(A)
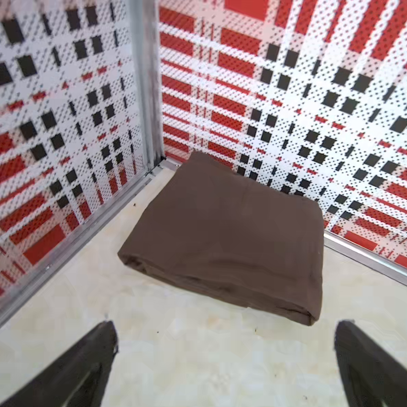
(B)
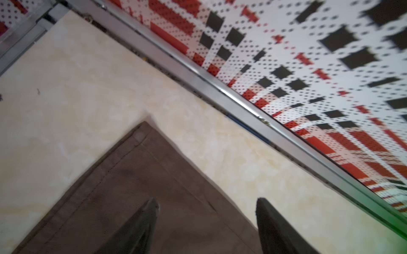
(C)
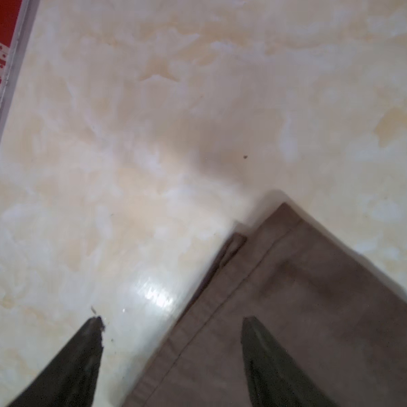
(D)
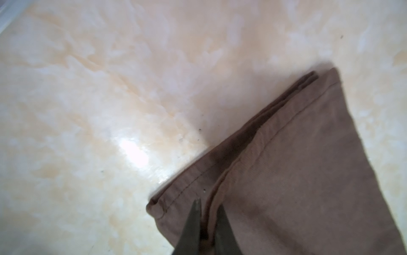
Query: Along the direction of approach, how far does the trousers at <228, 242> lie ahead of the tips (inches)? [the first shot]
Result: 10.5
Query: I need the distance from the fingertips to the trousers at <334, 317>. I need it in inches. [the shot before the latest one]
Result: 4.5
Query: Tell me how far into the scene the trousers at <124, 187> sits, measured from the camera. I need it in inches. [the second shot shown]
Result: 7.0
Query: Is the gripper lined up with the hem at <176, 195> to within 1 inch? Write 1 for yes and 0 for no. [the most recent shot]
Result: 0
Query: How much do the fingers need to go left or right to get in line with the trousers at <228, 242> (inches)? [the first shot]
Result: 0.4 to the right
